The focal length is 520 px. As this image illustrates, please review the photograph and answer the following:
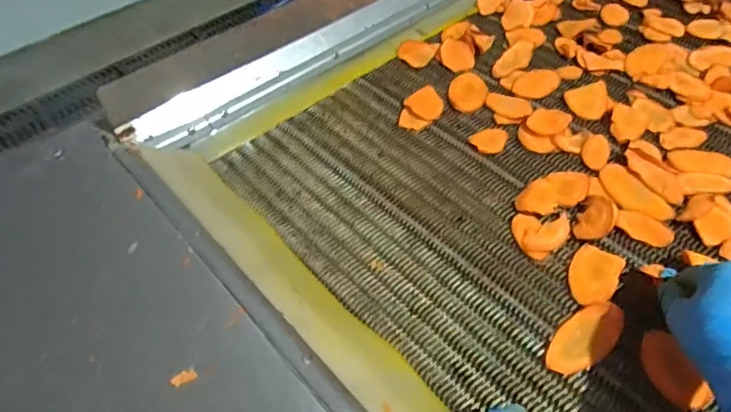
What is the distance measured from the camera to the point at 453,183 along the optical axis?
55.2 cm

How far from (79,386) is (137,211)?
158 mm

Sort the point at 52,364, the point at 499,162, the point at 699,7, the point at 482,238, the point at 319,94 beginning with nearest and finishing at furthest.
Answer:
the point at 52,364
the point at 482,238
the point at 499,162
the point at 319,94
the point at 699,7

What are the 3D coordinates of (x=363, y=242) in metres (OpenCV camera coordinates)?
(-0.001, 0.036, 0.518)

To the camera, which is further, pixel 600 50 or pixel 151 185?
pixel 600 50

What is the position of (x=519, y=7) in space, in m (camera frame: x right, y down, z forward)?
(0.219, -0.281, 0.734)

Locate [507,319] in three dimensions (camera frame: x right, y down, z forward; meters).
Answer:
(0.123, 0.099, 0.456)

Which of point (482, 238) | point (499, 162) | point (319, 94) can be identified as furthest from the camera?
point (319, 94)

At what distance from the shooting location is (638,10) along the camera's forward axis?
2.431ft

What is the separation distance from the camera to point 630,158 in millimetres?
542

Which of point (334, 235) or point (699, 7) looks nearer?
point (334, 235)

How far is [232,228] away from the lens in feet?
1.62

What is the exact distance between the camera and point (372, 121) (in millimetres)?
617

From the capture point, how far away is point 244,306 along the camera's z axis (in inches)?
16.45

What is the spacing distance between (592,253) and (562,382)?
0.13m

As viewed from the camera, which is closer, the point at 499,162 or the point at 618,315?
the point at 618,315

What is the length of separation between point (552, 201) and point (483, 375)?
0.611 feet

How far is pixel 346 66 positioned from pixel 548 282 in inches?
14.80

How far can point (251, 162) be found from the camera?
59.4cm

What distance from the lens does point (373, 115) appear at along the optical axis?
623mm

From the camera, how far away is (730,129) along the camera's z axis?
579mm

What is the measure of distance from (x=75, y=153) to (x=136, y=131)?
6.2 centimetres

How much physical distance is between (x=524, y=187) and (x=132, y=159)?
40.3 centimetres
